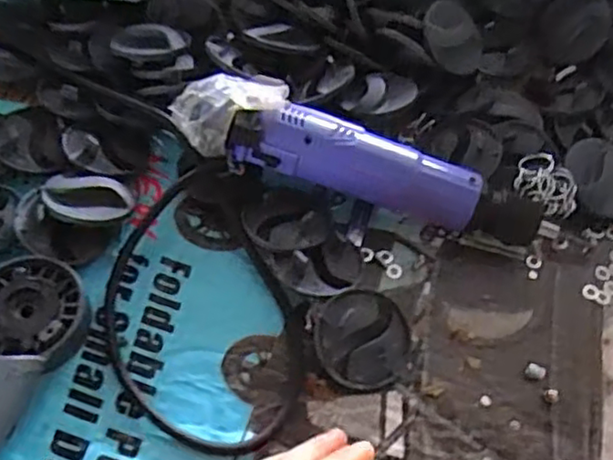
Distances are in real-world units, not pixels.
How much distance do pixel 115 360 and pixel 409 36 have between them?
30.4 centimetres

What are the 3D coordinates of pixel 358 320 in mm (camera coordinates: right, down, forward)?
(30, 53, 380)

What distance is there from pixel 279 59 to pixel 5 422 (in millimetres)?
304

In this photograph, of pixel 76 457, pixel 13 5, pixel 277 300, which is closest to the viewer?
pixel 76 457

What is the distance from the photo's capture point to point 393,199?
1.414ft

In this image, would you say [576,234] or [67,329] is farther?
[576,234]

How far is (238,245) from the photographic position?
42.7cm

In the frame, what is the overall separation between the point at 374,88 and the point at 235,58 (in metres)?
0.101

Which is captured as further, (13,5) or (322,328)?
(13,5)

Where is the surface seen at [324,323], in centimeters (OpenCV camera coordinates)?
(1.0, 5.4, 37.9)

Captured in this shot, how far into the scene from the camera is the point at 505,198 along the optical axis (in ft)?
1.371

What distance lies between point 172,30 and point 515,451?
36.1 centimetres

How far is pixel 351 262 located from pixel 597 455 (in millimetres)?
178

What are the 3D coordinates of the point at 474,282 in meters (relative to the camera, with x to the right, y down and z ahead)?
(0.109, 0.034, 0.424)

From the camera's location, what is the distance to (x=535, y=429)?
1.229ft

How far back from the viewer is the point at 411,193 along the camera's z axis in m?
0.426

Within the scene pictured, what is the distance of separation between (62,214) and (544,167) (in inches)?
12.15

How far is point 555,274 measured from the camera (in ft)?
1.407

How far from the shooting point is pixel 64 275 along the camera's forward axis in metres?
0.386

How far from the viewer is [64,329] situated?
0.369 meters

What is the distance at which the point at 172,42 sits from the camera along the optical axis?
1.533 ft

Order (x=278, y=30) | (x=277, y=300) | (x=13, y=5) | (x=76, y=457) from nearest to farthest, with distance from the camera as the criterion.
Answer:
(x=76, y=457), (x=277, y=300), (x=278, y=30), (x=13, y=5)

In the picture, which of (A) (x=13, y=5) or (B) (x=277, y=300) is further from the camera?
(A) (x=13, y=5)
